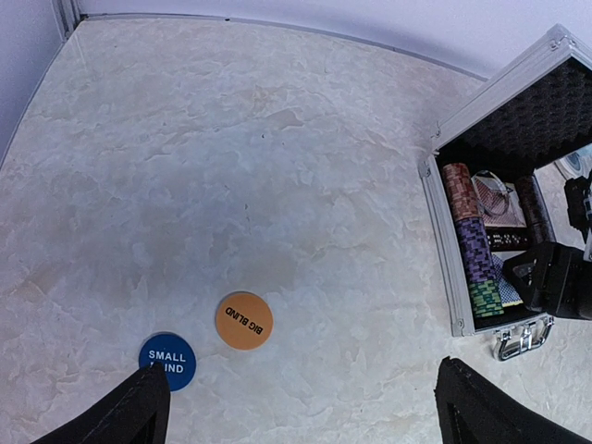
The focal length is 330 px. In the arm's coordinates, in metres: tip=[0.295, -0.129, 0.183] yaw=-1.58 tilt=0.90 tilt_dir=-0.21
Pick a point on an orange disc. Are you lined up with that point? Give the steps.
Orange disc: at (243, 316)
Where the gripper would land if it went straight down: (249, 370)
Error right in the picture ≈ -0.005 m
Error up in the picture ≈ 0.046 m
Picture right, in the arm's axes = (cos(yaw), sin(yaw)) = (cos(-1.58), sin(-1.58)) = (-0.009, -1.000)
Picture up, in the arm's axes = (-sin(yaw), cos(yaw)) = (1.000, -0.009)
Move = error right × picture right + error up × picture up = -0.005 × (-0.009, -1.000) + 0.046 × (1.000, -0.009) = (0.046, 0.005) m
Target = tip + move = (0.295, -0.129) + (0.046, 0.005) = (0.341, -0.124) m
Distance to move = √(0.046² + 0.005²) = 0.046 m
Lined up (within 0.02 m)? 0.046 ≥ 0.02, so no
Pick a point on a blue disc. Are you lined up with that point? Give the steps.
Blue disc: at (167, 349)
Where the gripper would land if it went straight down: (249, 370)
Error right in the picture ≈ -0.068 m
Error up in the picture ≈ 0.014 m
Picture right, in the arm's axes = (cos(yaw), sin(yaw)) = (cos(-1.58), sin(-1.58)) = (-0.009, -1.000)
Picture up, in the arm's axes = (-sin(yaw), cos(yaw)) = (1.000, -0.009)
Move = error right × picture right + error up × picture up = -0.068 × (-0.009, -1.000) + 0.014 × (1.000, -0.009) = (0.015, 0.068) m
Target = tip + move = (0.295, -0.129) + (0.015, 0.068) = (0.310, -0.061) m
Distance to move = √(0.015² + 0.068²) = 0.070 m
Lined up (within 0.02 m)? 0.070 ≥ 0.02, so no
